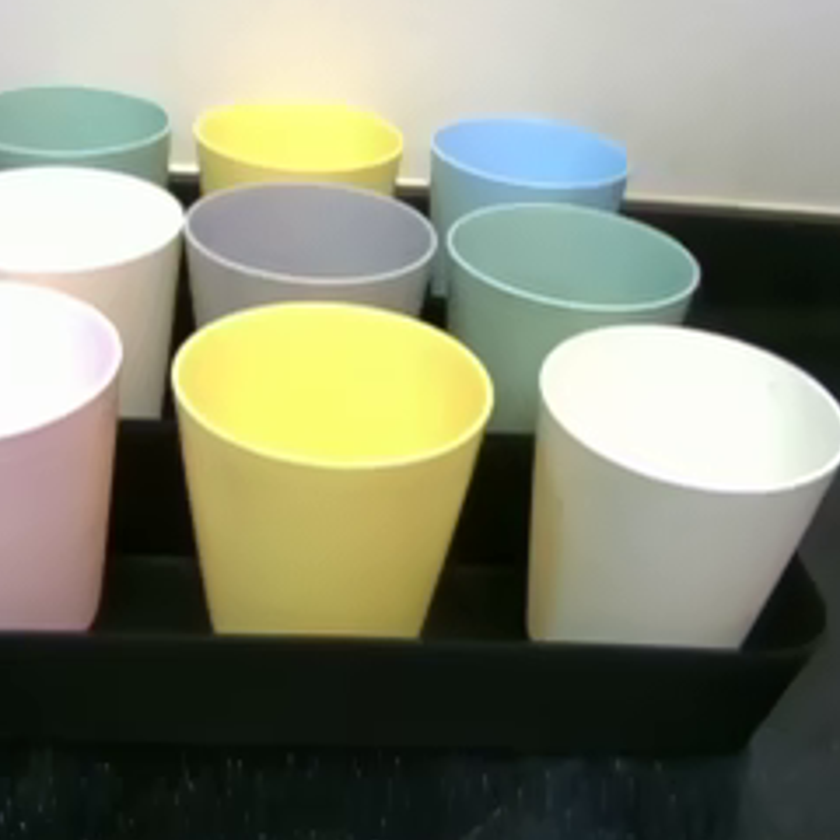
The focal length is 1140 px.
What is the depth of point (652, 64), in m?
0.461
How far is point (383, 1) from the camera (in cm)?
43.8
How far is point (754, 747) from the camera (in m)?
0.303
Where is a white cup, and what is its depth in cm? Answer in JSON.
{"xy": [694, 435], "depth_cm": 30.4}
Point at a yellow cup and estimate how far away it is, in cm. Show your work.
Position in the image: (337, 397)
Edge pixels: (332, 306), (332, 631)
Size in pixels = 631 - 306 = 325 px
Actual size ~ 8.4 cm
Distance from the camera = focal length * actual size / size in pixels = 1140 * 8.4 / 325 = 29.5 cm
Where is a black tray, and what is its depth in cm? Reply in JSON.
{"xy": [148, 680], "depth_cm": 26.4}
